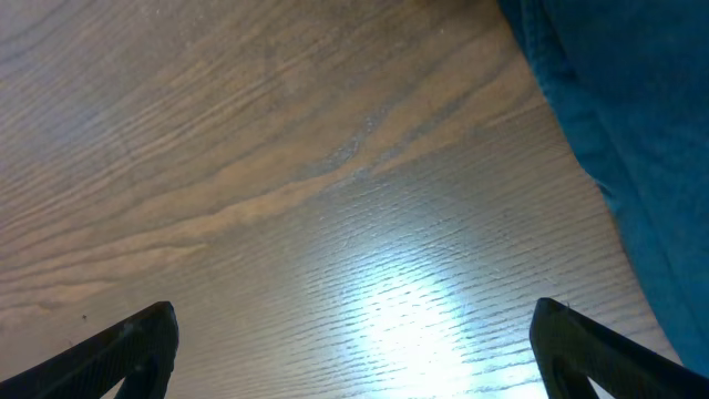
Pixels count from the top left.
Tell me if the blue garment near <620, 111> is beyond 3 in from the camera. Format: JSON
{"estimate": true}
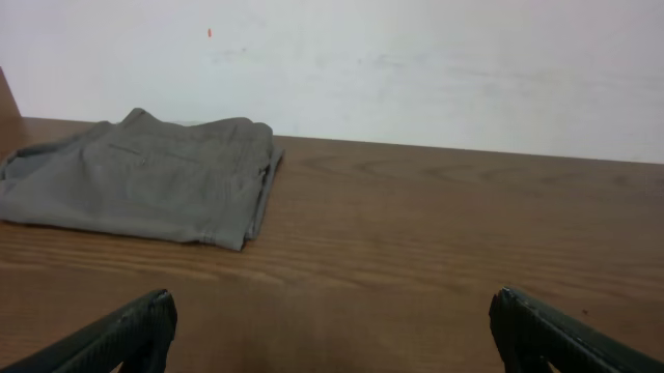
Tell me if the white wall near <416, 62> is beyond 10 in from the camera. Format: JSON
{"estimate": true}
